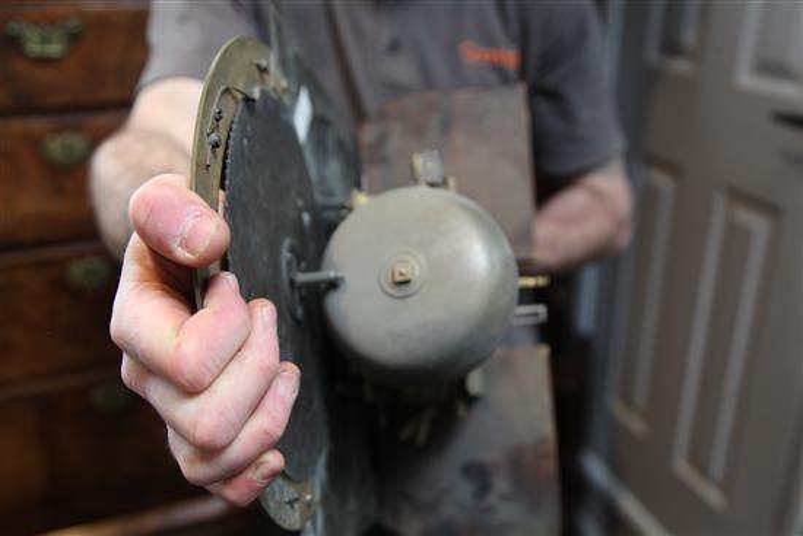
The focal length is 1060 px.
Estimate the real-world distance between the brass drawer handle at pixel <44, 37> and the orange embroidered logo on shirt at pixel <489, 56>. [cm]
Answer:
52.7 cm
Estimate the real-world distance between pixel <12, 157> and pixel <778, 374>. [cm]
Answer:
106.6 cm
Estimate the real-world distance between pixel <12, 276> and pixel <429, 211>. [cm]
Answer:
81.2 cm
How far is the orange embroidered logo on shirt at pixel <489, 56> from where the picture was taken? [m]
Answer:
1.101 m
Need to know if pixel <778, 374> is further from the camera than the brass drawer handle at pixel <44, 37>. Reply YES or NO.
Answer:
YES
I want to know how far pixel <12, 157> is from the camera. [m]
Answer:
1.279 m
